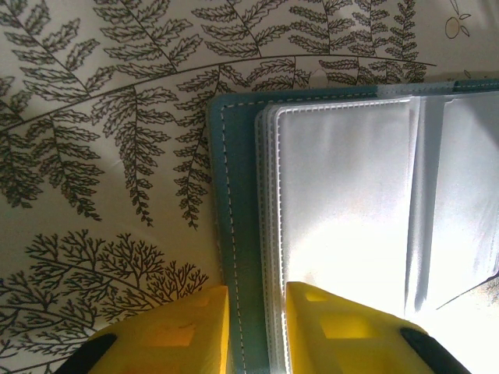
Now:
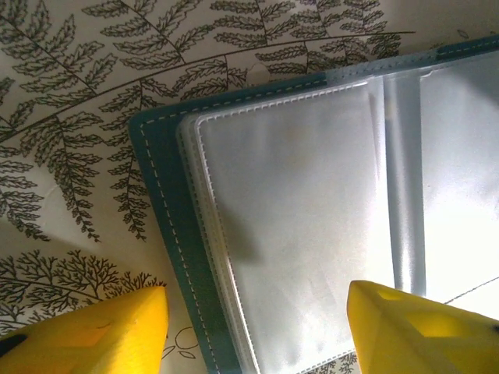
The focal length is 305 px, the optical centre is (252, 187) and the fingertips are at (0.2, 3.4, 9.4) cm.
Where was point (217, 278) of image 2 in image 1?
[265, 273]
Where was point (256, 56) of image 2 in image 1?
[319, 62]
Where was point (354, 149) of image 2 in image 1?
[393, 158]
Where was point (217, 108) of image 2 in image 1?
[293, 103]
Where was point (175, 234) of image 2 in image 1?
[231, 224]
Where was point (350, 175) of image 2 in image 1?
[387, 181]
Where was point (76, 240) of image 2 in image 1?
[128, 222]
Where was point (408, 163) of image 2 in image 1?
[426, 177]
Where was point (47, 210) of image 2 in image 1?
[105, 186]
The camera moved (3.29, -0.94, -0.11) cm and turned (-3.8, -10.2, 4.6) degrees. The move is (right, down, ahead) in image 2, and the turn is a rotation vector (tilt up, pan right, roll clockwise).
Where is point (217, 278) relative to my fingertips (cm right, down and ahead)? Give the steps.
In image 1: (265, 273)
Lens distortion: small
Without the rotation = (265, 273) rotated by (3.8, 10.2, -4.6) degrees = (326, 250)
Disparity in x = 326 - 217 = 109 px
Pixels from centre = 326 - 252 = 74 px
Depth = (focal length * move right - pixels from centre * move ahead) / disparity = (305 * 3.29 - 74 * (-0.11)) / 109 = (1003.45 - (-8.14)) / 109 = 1011.59 / 109 = 9.3 cm
Right of the camera = (x - centre x) * depth / focal length = (217 - 252) * 9.3 / 305 = -1.1 cm
Down from the camera = (y - centre y) * depth / focal length = (278 - 187) * 9.3 / 305 = 2.8 cm
Offset = (right, down, depth) - fingertips = (-1.1, 2.8, 9.3) - (0.2, 3.4, 9.4) = (-1.3, -0.6, -0.1) cm
Would the fingertips close on that exact spot? yes
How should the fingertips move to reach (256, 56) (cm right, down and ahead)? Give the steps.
In image 1: (319, 62)
Lens distortion: small
Without the rotation = (319, 62) rotated by (3.8, 10.2, -4.6) degrees = (370, 22)
Disparity in x = 370 - 256 = 114 px
Pixels from centre = 370 - 252 = 118 px
Depth = (focal length * move right - pixels from centre * move ahead) / disparity = (305 * 3.29 - 118 * (-0.11)) / 114 = (1003.45 - (-12.98)) / 114 = 1016.43 / 114 = 8.9 cm
Right of the camera = (x - centre x) * depth / focal length = (256 - 252) * 8.9 / 305 = 0.1 cm
Down from the camera = (y - centre y) * depth / focal length = (56 - 187) * 8.9 / 305 = -3.8 cm
Offset = (right, down, depth) - fingertips = (0.1, -3.8, 8.9) - (0.2, 3.4, 9.4) = (-0.1, -7.2, -0.5) cm
Would the fingertips close on that exact spot? no
